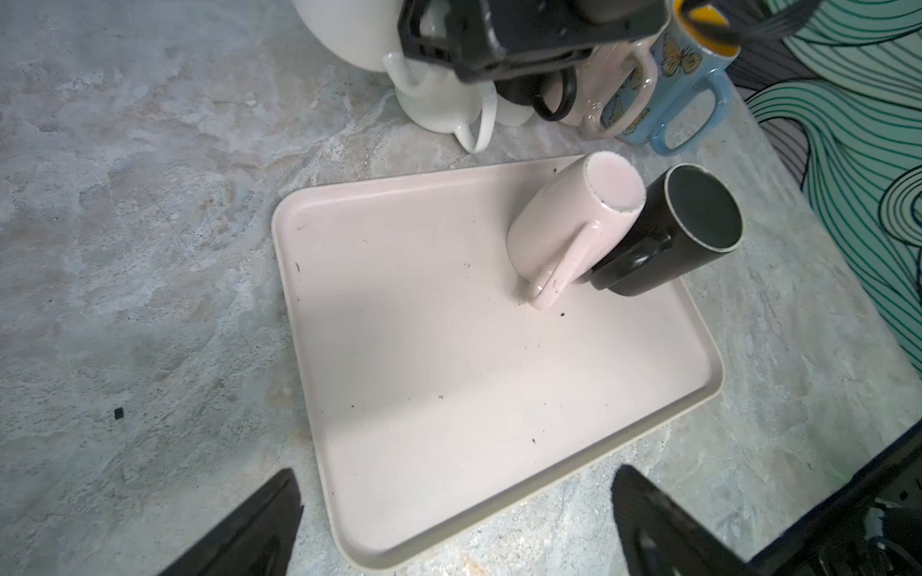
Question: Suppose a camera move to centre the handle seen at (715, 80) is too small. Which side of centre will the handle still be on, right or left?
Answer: right

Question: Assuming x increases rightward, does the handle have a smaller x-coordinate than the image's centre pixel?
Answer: no

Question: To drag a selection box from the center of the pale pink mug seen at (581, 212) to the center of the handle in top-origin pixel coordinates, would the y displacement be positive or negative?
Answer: negative

